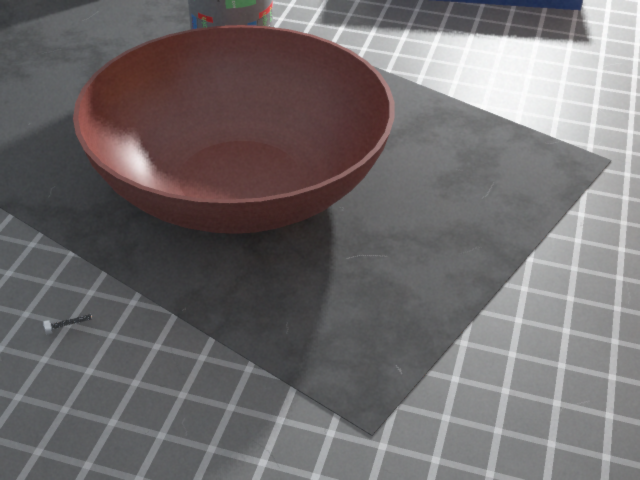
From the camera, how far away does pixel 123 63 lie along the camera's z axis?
589 millimetres

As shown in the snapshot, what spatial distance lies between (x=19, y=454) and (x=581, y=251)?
0.334 meters

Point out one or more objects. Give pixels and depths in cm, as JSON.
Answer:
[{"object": "bolt", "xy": [64, 323], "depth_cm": 48.7}]

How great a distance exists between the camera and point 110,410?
0.450 metres

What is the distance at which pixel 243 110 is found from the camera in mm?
627

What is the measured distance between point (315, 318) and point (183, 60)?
0.223 m

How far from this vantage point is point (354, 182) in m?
0.513

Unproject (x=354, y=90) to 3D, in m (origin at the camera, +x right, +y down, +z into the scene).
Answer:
(0.023, -0.098, 0.597)

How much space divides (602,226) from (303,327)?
20.4 cm

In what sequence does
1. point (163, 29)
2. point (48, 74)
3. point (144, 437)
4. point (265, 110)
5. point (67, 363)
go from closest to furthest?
1. point (144, 437)
2. point (67, 363)
3. point (265, 110)
4. point (48, 74)
5. point (163, 29)

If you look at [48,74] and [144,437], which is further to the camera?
[48,74]

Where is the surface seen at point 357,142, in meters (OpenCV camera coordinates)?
(0.024, -0.062, 0.581)

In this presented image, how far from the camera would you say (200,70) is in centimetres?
62.4

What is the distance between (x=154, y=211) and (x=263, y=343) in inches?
3.75

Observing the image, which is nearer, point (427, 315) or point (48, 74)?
point (427, 315)

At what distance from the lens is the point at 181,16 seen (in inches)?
29.64

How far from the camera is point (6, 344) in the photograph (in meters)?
0.482

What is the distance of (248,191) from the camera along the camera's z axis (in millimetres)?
574
